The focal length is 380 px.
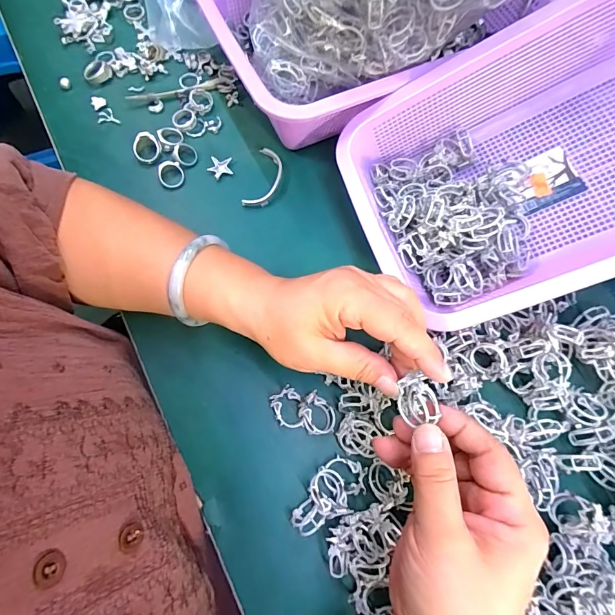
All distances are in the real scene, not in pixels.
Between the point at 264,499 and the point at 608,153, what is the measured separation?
14.98 inches

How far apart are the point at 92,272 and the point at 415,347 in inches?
8.64

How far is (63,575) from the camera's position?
0.17 m

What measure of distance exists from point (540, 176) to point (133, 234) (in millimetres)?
329

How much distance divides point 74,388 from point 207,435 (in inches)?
4.57

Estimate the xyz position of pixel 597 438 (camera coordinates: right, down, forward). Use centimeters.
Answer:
(21.1, 9.6, 30.0)

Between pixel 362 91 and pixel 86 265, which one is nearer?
pixel 86 265

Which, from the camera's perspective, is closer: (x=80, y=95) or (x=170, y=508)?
(x=170, y=508)

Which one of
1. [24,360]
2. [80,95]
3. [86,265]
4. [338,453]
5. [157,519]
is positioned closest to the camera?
[24,360]

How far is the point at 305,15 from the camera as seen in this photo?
27.7 centimetres

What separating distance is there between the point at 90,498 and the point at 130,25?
0.47 meters

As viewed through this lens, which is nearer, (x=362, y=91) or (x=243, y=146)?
(x=362, y=91)

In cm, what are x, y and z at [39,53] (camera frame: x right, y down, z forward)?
(-28.0, -26.4, 37.3)

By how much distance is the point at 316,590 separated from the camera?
10.64 inches

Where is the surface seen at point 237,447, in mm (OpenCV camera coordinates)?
(-55, 107, 291)

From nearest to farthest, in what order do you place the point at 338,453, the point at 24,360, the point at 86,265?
the point at 24,360, the point at 86,265, the point at 338,453

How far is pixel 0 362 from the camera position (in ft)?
0.56

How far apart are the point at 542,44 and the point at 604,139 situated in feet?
0.30

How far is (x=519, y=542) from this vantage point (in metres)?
0.19

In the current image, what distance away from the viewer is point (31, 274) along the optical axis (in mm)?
226

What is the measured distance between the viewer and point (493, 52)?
29.5cm

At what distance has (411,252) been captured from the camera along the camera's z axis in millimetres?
303

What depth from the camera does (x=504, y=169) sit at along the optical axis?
1.112 feet
